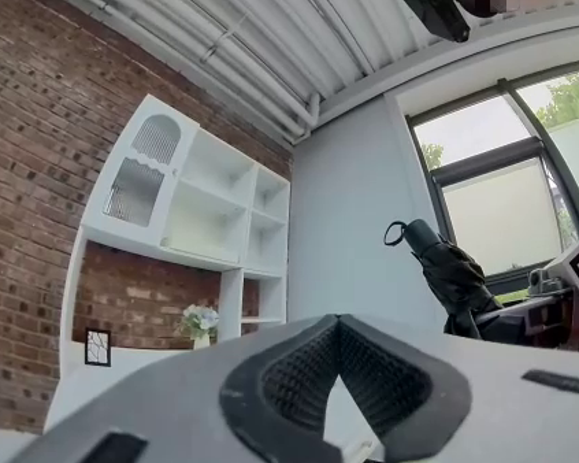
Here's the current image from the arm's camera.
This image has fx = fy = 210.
nearer of the spot at (221, 141) and the spot at (294, 110): the spot at (221, 141)
the spot at (222, 108) camera distance: 5.1 feet
depth order the spot at (267, 281) vs the spot at (292, 115) - farther: the spot at (292, 115)
the spot at (430, 162) camera distance: 4.5 feet
dist the spot at (221, 141) to the spot at (294, 110): 2.6 feet
